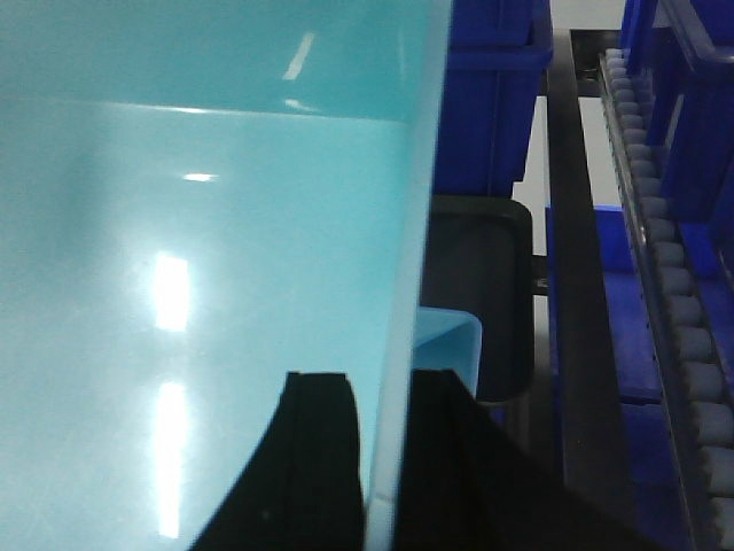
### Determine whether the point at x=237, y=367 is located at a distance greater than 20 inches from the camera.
No.

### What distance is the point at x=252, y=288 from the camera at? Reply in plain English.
Looks like 8.6 inches.

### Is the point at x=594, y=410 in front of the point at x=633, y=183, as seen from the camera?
Yes.

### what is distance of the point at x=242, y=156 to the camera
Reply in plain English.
The point at x=242, y=156 sits about 9.4 inches away.

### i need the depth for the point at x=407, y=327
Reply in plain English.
The point at x=407, y=327 sits about 4.1 inches away.

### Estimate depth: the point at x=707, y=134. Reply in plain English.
About 20.1 inches.

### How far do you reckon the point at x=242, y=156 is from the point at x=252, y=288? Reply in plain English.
I'd say 2.3 inches.

